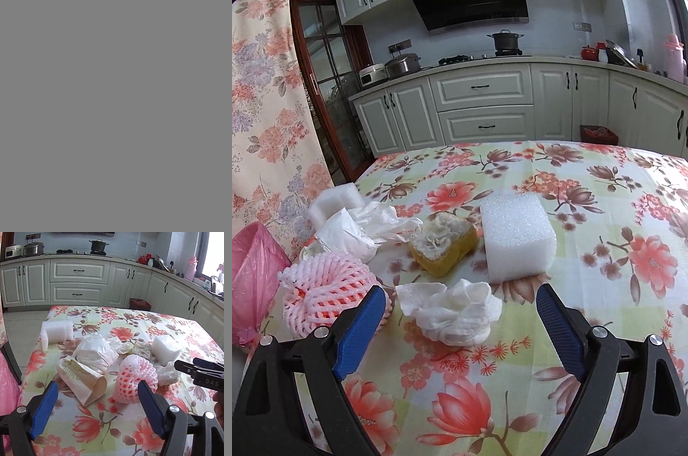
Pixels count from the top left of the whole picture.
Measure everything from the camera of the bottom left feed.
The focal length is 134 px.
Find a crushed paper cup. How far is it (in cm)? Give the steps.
Location: (82, 380)
Opposite edges: (66, 356), (99, 397)
Size in pixels = sqrt((99 - 66)^2 + (397 - 356)^2) = 53 px
Actual size ≈ 10.1 cm
Depth = focal length * actual size / size in pixels = 134 * 10.1 / 53 = 25.5 cm
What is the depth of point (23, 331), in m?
1.35
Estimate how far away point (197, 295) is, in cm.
81.9
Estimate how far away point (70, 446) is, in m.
0.17
